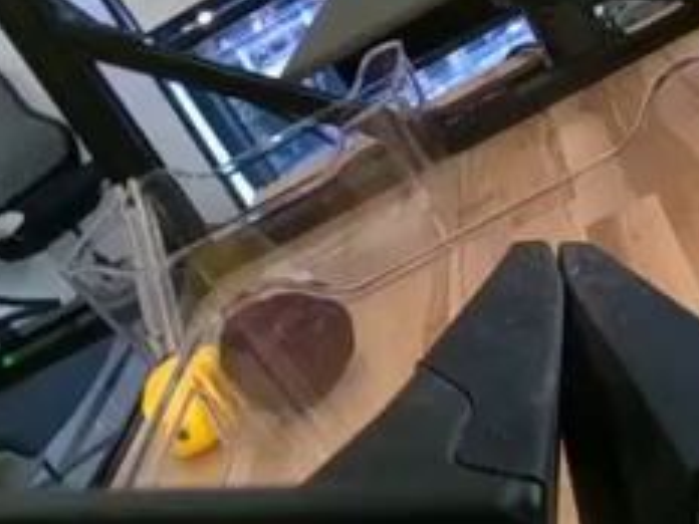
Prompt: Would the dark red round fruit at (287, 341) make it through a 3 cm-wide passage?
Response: Nope

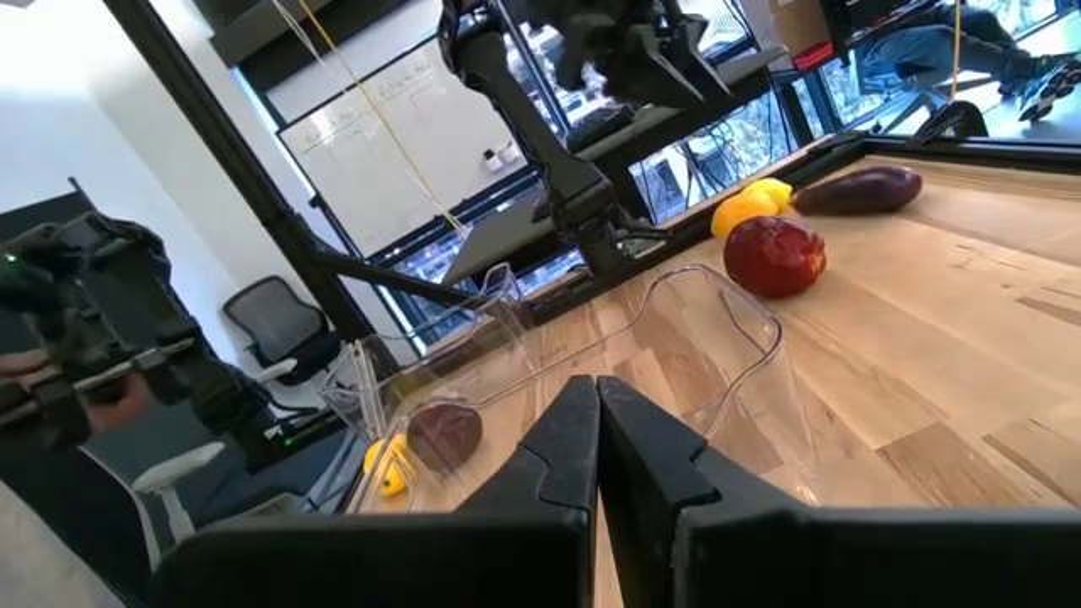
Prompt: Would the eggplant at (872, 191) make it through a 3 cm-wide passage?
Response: Nope

